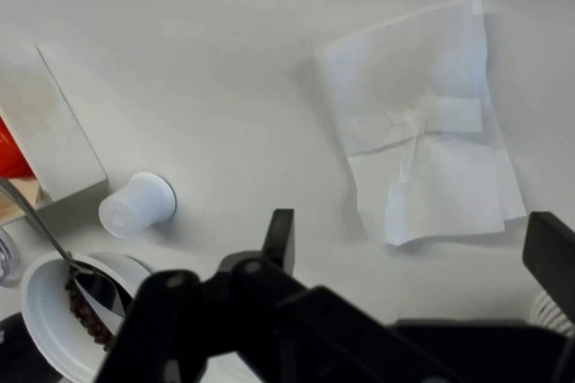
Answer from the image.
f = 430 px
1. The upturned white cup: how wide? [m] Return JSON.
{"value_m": 0.042}
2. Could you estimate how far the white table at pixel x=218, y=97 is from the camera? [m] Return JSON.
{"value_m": 0.353}
